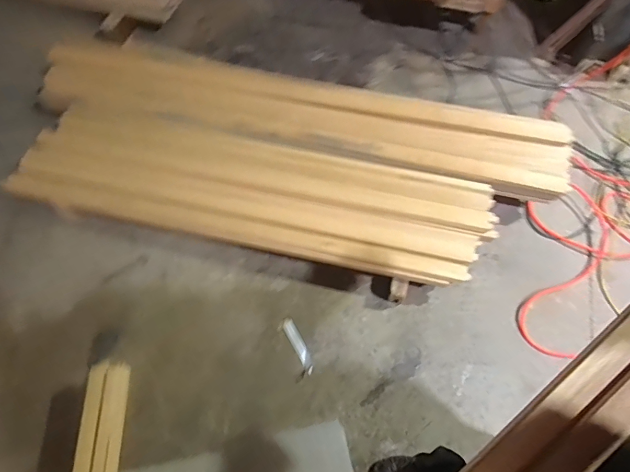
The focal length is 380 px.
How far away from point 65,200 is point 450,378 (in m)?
1.543

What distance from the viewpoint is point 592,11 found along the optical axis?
1509 millimetres

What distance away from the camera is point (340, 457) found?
45.87 inches

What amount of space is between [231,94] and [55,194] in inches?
30.67

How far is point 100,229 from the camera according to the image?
4.788ft

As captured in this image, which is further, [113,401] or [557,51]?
[557,51]

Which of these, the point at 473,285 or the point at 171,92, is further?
the point at 171,92

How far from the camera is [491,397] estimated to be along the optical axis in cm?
122.2

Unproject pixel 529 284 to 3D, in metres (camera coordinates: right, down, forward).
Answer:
(0.804, 0.182, 1.397)

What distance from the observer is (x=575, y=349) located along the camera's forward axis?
1.272m

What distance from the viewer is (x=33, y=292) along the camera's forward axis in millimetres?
1389

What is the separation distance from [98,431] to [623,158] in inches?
85.57

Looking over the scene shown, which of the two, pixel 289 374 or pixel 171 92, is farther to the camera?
pixel 171 92

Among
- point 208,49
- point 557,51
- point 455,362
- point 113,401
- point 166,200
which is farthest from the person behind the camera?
point 208,49

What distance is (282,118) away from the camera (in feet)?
4.809

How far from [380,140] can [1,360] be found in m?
1.548

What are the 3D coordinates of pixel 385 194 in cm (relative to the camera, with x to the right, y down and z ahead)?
(26.5, -15.6, 141.0)

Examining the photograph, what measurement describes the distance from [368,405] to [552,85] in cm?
163.6

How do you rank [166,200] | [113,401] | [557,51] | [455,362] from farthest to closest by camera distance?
[557,51]
[166,200]
[455,362]
[113,401]

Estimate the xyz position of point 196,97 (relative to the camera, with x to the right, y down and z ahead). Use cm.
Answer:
(-46.3, -54.3, 149.2)

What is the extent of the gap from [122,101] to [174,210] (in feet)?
1.728

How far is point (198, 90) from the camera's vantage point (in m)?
1.502

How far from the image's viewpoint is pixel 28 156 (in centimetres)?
153.8
